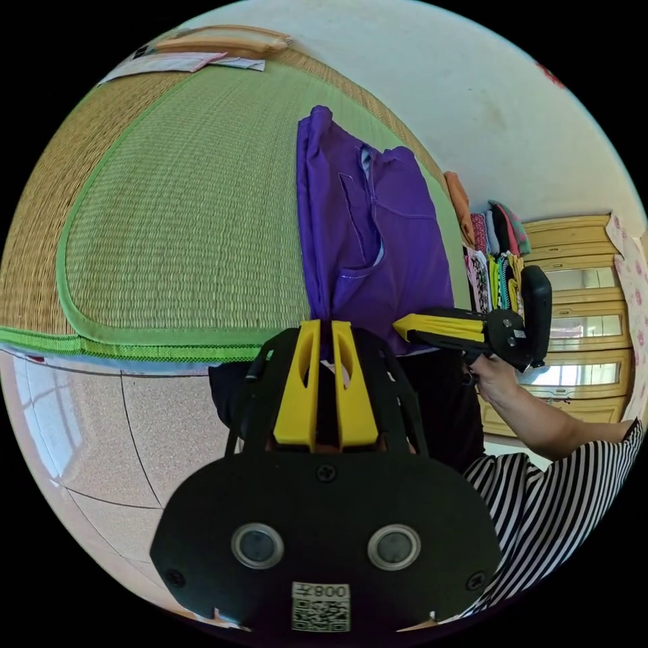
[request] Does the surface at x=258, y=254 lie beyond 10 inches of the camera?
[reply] no
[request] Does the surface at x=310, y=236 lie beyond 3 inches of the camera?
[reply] yes
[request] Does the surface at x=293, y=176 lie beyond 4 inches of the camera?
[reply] yes
